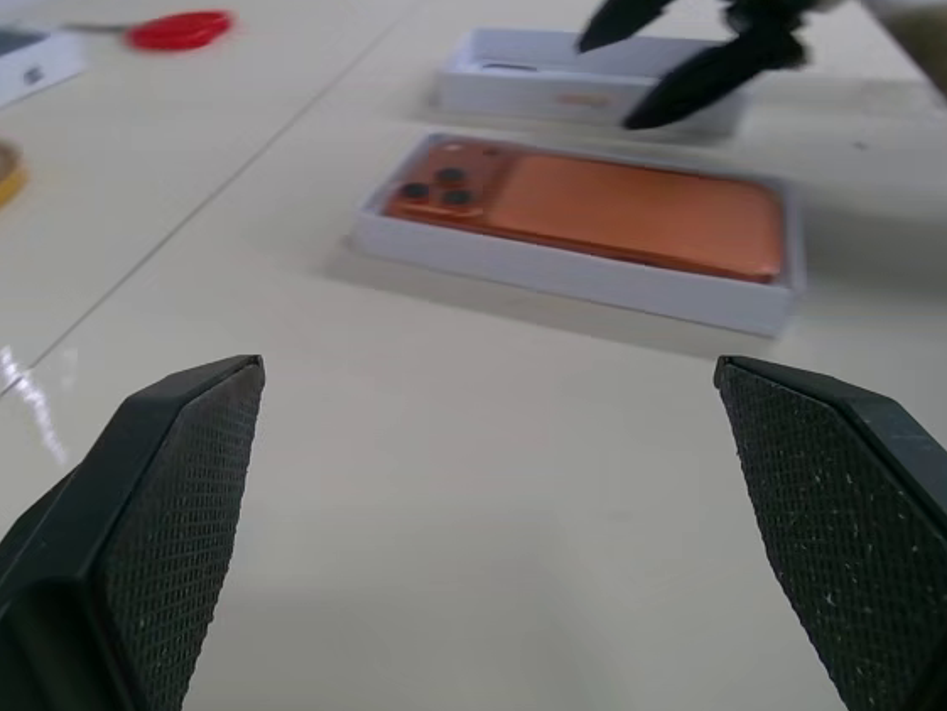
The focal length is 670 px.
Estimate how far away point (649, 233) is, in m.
0.260
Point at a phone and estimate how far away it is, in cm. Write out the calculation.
Location: (532, 179)
Edges: (402, 177), (782, 236)
Size in the image = √((782 - 402)² + (236 - 177)²) = 385 px
True size ≈ 15.9 cm
Distance from the camera = focal length × true size / size in the image = 670 × 15.9 / 385 = 27.7 cm
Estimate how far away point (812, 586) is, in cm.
7.8
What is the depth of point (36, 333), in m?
0.259
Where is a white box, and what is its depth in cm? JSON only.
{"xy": [692, 298], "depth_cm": 24.7}
